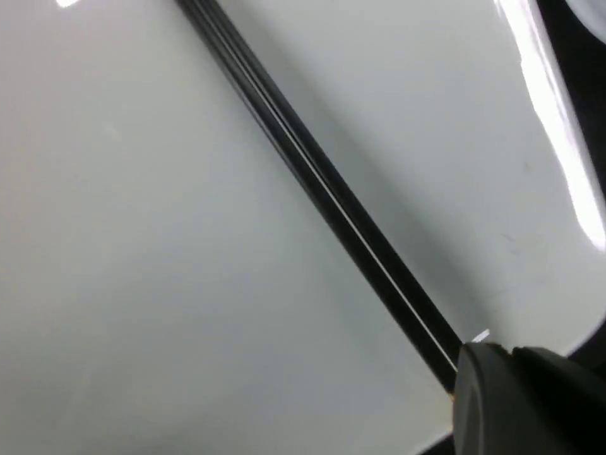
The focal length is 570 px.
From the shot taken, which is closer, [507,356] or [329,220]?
[507,356]

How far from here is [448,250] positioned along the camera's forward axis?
20.9 centimetres

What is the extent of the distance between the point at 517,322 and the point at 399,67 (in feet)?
0.346

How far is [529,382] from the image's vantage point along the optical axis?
0.098 meters

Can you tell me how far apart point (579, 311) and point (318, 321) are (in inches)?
4.06

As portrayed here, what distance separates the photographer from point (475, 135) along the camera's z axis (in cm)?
20.6

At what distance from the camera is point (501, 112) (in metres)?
0.207

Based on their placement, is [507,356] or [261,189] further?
[261,189]

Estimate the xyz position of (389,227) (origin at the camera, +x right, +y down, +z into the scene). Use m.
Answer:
(0.031, 0.000, 0.203)

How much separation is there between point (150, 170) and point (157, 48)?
0.121 ft

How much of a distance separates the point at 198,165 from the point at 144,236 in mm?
28

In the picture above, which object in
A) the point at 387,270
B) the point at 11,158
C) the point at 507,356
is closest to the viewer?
the point at 507,356

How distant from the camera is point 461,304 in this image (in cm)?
21.4

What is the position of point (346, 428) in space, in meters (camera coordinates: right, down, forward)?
(0.016, 0.073, 0.207)

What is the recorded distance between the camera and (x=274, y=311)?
196 mm

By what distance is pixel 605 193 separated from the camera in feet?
0.753

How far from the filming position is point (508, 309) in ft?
0.713
